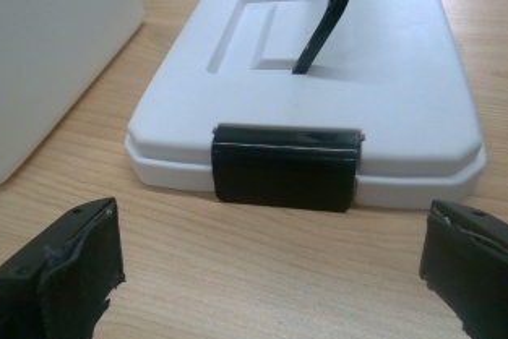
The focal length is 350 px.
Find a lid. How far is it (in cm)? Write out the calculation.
Position in the image: (375, 90)
Edges: (138, 104), (473, 104)
Apparent size = 473 − 138 = 335 px
Physical size ≈ 17.0 cm
Depth = focal length × physical size / apparent size = 350 × 17.0 / 335 = 17.8 cm
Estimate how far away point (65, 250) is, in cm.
6.9
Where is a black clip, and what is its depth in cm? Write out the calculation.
Position in the image: (284, 166)
Edges: (212, 165), (355, 170)
Apparent size = √((355 − 212)² + (170 − 165)²) = 143 px
Physical size ≈ 6.6 cm
Depth = focal length × physical size / apparent size = 350 × 6.6 / 143 = 16.2 cm
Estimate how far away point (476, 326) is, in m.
0.07
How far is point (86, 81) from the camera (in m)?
0.26
